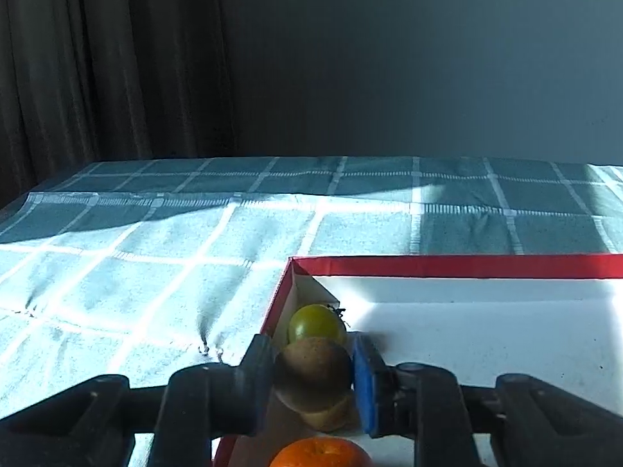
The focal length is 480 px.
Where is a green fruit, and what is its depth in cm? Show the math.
Location: (316, 324)
Endpoints: (288, 323), (344, 325)
Size in the image = √((344 − 288)² + (325 − 323)²) = 56 px
Physical size ≈ 3.2 cm
Depth = focal length × physical size ÷ size in the image = 480 × 3.2 ÷ 56 = 27.4 cm
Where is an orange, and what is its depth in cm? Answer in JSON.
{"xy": [320, 457], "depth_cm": 17.6}
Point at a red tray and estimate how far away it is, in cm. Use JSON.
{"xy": [488, 265], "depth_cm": 30.7}
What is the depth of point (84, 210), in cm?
49.7
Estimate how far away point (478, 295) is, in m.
0.310
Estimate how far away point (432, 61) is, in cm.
105.3
